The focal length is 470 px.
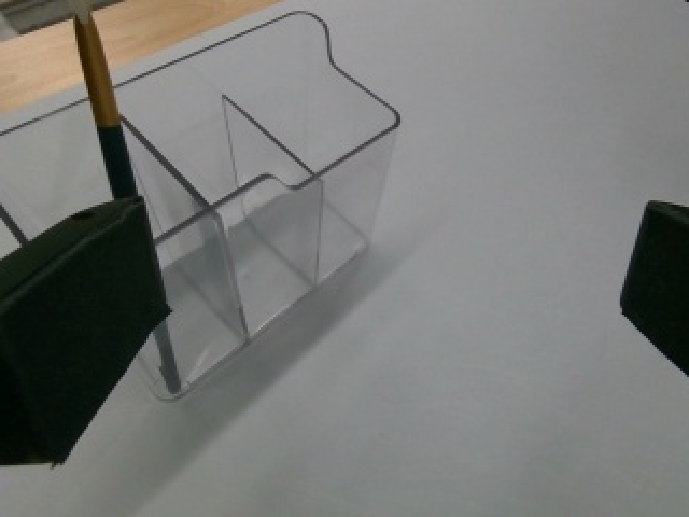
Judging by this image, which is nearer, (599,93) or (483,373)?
(483,373)

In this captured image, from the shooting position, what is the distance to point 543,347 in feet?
0.74

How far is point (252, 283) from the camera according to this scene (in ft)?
0.58

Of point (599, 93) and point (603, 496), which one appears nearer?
point (603, 496)

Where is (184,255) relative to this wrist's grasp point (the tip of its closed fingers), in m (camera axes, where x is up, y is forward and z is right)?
(-0.004, 0.026, -0.055)

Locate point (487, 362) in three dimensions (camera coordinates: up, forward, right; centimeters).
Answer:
(-5.0, 22.0, 6.9)

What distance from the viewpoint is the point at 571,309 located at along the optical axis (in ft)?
0.79

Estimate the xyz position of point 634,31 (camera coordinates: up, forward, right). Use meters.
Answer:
(0.200, 0.397, 0.255)

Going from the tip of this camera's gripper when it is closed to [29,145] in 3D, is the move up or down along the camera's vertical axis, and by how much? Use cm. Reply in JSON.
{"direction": "up", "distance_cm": 3.0}

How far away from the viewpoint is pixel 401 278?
9.54 inches

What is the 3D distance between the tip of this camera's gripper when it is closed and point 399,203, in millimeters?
166

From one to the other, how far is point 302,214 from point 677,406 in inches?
7.88

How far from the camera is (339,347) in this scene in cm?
21.9

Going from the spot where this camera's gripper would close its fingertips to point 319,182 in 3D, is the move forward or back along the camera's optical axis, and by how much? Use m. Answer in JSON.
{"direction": "forward", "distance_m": 0.054}

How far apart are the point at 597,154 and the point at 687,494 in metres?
0.21

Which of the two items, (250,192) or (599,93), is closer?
(250,192)

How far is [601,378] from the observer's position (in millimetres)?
220

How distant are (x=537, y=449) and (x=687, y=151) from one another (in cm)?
25.2

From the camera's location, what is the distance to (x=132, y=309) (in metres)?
0.08

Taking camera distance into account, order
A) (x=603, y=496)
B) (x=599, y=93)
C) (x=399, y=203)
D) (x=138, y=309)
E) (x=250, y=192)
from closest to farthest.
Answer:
(x=138, y=309)
(x=250, y=192)
(x=603, y=496)
(x=399, y=203)
(x=599, y=93)

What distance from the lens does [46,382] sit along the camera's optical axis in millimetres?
62

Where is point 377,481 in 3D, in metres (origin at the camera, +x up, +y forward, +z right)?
(-0.091, 0.189, 0.014)

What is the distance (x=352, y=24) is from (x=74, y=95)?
0.20 m

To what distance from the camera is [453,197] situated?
0.28m

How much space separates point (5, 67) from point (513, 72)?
365 mm

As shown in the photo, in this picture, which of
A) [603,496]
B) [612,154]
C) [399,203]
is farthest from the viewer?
[612,154]

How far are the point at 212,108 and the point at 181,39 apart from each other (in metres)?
0.23
